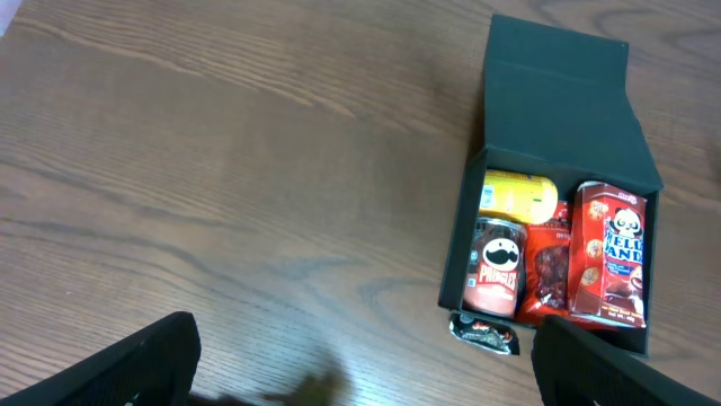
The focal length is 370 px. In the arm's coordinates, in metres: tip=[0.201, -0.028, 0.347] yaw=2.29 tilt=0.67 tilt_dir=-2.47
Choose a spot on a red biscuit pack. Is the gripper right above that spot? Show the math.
Red biscuit pack: at (606, 231)
Where the gripper would land: (350, 294)
Gap right in the image ≈ 0.267 m
Gap up in the image ≈ 0.068 m
Image right, in the arm's axes = (cos(yaw), sin(yaw)) = (cos(2.29), sin(2.29)) = (-0.659, 0.752)
Image up, in the arm's axes = (-sin(yaw), cos(yaw)) = (-0.752, -0.659)
Move = gap right · image right + gap up · image up = 0.267 · (-0.659, 0.752) + 0.068 · (-0.752, -0.659) = (-0.227, 0.156) m
Goal = tip + move = (0.201, -0.028) + (-0.227, 0.156) = (-0.026, 0.128) m
Length of the move = √((-0.227)² + 0.156²) = 0.275 m
Lined up (within 0.02 m)? 0.275 ≥ 0.02, so no
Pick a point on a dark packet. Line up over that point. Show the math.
Dark packet: at (489, 336)
Where the gripper would land: (350, 294)
Gap right in the image ≈ 0.164 m
Gap up in the image ≈ -0.047 m
Image right, in the arm's axes = (cos(yaw), sin(yaw)) = (cos(2.29), sin(2.29)) = (-0.659, 0.752)
Image up, in the arm's axes = (-sin(yaw), cos(yaw)) = (-0.752, -0.659)
Move = gap right · image right + gap up · image up = 0.164 · (-0.659, 0.752) + (-0.047) · (-0.752, -0.659) = (-0.073, 0.154) m
Goal = tip + move = (0.201, -0.028) + (-0.073, 0.154) = (0.128, 0.126) m
Length of the move = √((-0.073)² + 0.154²) = 0.170 m
Already lined up (within 0.02 m)? 0.170 ≥ 0.02, so no
